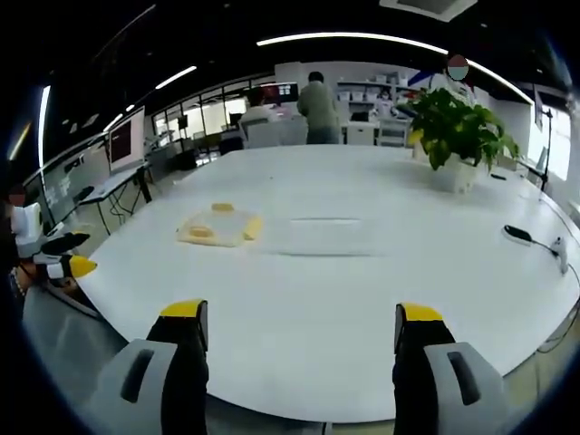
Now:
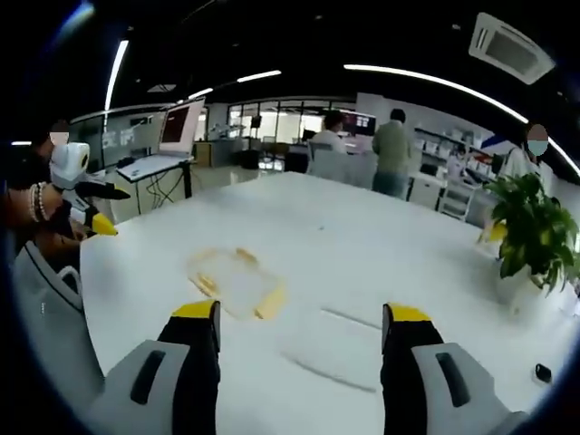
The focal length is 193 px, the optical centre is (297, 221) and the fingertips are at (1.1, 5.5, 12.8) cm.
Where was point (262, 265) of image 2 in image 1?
[237, 209]
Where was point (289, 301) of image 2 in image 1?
[267, 222]
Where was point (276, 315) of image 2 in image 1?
[262, 233]
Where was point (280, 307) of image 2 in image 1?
[262, 228]
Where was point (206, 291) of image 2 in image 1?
[200, 240]
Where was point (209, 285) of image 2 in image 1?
[202, 233]
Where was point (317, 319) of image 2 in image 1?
[292, 226]
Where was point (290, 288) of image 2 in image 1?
[264, 215]
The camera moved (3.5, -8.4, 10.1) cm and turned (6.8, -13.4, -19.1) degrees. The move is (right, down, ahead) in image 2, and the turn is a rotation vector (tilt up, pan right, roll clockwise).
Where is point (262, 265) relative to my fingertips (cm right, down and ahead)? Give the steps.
Match in image 1: (237, 209)
Lens distortion: small
With the camera's turn undone = (237, 209) rotated by (-6.8, 13.4, 19.1) degrees = (286, 221)
Parallax in y = 221 − 265 = -44 px
Pixels from centre = 221 − 221 = 0 px
Depth = (focal length × move down − pixels from centre × move ahead) ÷ parallax = (193 × (-8.4) − 0 × 10.1) ÷ (-44) = (-1621.2 − 0) ÷ (-44) = -1621.2 ÷ (-44) = 36.8 cm
Right of the camera ≈ -6.8 cm
Down from the camera ≈ 8.8 cm
Offset = (right, down, depth) − fingertips = (-6.8, 8.8, 36.8) − (1.1, 5.5, 12.8) = (-7.9, 3.3, 24.0) cm
If I closed now, would that point be between the fingertips? no
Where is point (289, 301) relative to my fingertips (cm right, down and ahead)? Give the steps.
Match in image 1: (267, 222)
Lens distortion: too large to triangulate
Depth by eye ≈ 29.2 cm
Right of the camera ≈ -1.2 cm
Down from the camera ≈ 12.9 cm
Offset = (right, down, depth) − fingertips = (-1.2, 12.9, 29.2) − (1.1, 5.5, 12.8) = (-2.3, 7.4, 16.4) cm
If I closed now, would that point be between the fingertips? no
